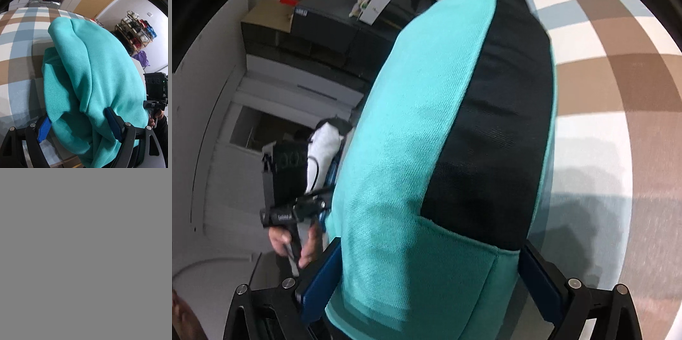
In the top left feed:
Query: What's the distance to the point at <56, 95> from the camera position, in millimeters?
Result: 93 millimeters
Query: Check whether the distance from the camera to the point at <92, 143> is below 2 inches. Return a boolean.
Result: False
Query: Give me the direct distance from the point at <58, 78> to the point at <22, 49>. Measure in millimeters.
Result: 121 millimeters
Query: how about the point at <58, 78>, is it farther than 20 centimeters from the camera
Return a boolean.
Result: False
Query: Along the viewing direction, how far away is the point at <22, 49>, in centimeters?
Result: 12.0 centimeters
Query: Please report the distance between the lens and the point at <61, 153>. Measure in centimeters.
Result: 9.8 centimeters
